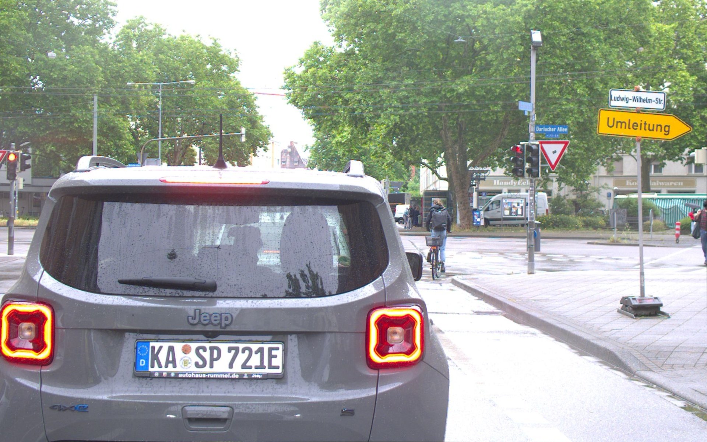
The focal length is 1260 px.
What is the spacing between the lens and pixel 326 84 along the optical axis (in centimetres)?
7395

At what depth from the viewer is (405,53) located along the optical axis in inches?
2837

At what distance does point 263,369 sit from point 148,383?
40 cm

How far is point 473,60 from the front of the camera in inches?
3082

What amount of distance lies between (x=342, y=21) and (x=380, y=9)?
154 inches

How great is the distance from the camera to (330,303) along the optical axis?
435cm

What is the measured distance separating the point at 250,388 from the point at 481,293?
19101 mm

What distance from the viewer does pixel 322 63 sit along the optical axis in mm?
76827

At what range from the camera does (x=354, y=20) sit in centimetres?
7224

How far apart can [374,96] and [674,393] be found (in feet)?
201

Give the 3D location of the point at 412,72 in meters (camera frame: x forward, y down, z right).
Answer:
(72.83, -8.24, 3.55)

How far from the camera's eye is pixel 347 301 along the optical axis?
4.48 m

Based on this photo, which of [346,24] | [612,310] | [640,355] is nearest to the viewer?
[640,355]

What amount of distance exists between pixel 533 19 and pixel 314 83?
13951mm

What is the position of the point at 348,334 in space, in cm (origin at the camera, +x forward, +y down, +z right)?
(440, 41, -1)

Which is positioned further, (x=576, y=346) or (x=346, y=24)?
(x=346, y=24)

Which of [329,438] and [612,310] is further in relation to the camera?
[612,310]

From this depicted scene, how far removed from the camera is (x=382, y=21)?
73469 mm

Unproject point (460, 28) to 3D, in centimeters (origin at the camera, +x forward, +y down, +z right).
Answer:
(7082, -1047, 613)

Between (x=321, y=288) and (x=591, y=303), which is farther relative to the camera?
(x=591, y=303)

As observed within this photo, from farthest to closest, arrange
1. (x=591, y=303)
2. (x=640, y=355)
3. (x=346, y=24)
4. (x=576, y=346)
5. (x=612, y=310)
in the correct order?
(x=346, y=24)
(x=591, y=303)
(x=612, y=310)
(x=576, y=346)
(x=640, y=355)

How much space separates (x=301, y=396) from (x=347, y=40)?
7302 cm

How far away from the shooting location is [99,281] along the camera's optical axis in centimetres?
436
